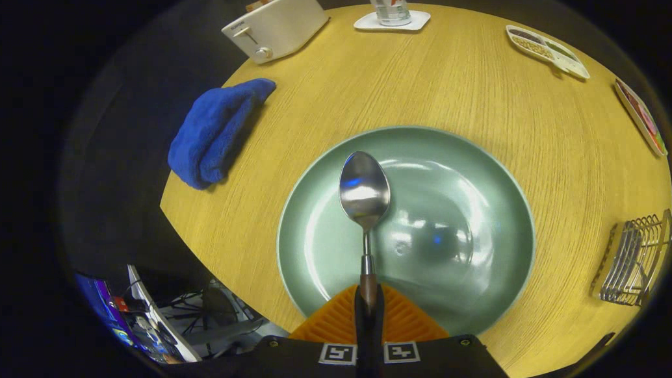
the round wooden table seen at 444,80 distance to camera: 19.7 cm
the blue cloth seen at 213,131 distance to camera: 23.6 cm
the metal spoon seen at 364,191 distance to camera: 15.6 cm
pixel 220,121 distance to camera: 23.8 cm
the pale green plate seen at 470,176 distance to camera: 14.1 cm
